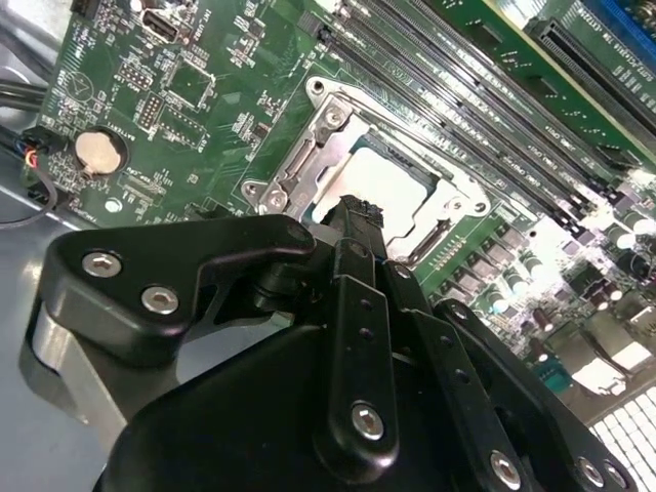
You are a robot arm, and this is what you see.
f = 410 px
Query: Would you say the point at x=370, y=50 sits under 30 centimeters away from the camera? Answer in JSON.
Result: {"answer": true}
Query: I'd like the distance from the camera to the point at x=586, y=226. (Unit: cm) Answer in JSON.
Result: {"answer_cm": 18}
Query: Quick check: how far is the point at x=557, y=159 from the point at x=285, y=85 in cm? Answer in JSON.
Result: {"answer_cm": 12}
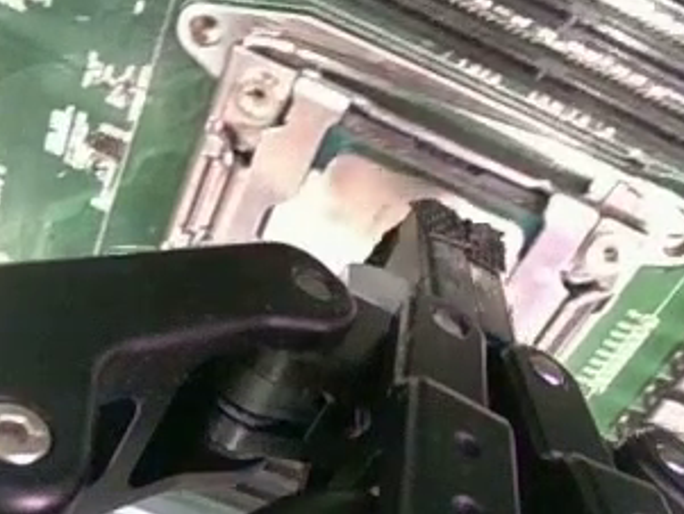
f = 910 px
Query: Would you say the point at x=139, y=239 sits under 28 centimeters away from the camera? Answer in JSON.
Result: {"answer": true}
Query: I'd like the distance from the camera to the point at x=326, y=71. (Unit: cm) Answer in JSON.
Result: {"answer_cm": 16}
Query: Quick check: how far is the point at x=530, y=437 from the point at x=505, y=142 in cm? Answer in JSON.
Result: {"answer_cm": 7}
